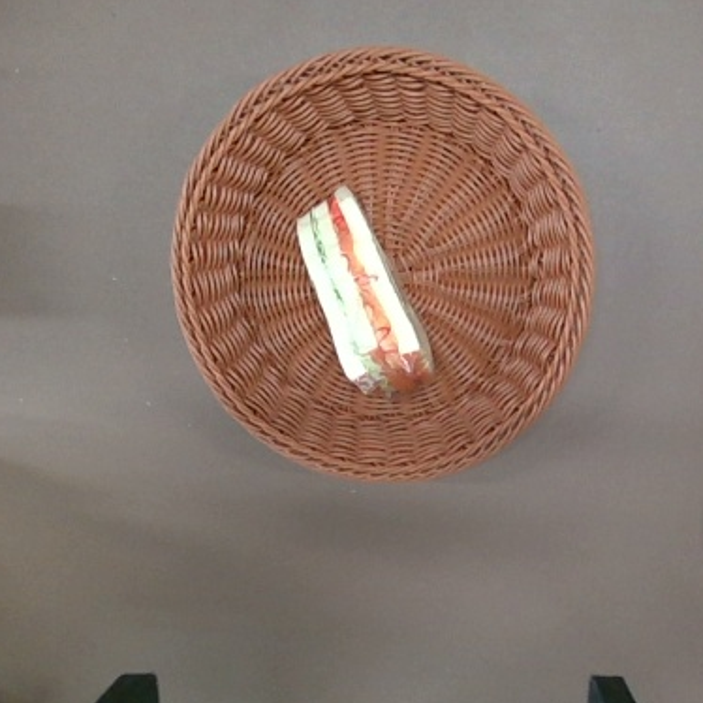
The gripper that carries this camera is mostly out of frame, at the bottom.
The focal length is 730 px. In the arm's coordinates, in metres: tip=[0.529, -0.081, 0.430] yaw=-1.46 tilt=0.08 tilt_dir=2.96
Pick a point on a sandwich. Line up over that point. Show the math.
Sandwich: pixel (363, 296)
Spot straight below the gripper: (427, 390)
Offset right in the image ≈ -0.038 m
Offset up in the image ≈ 0.076 m
Image right, in the arm's axes = (cos(yaw), sin(yaw)) = (cos(-1.46), sin(-1.46)) = (0.111, -0.994)
Image up, in the arm's axes = (-sin(yaw), cos(yaw)) = (0.994, 0.111)
Move = offset right × image right + offset up × image up = -0.038 × (0.111, -0.994) + 0.076 × (0.994, 0.111) = (0.071, 0.046) m
Goal = tip + move = (0.529, -0.081) + (0.071, 0.046) = (0.600, -0.035) m
Distance to move = √(0.071² + 0.046²) = 0.085 m
Lined up before the move (within 0.02 m)? 0.085 ≥ 0.02, so no
